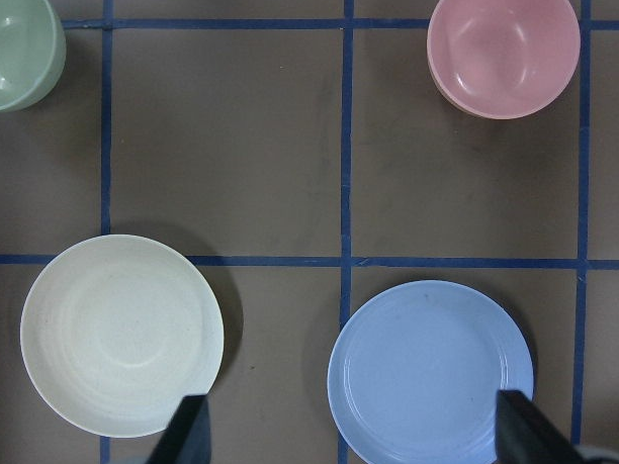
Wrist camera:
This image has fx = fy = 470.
cream plate (x, y):
(121, 335)
the point at (580, 197) depth (inches):
18.7
blue plate (x, y):
(429, 376)
the point at (490, 438) z-depth (inches):
18.5
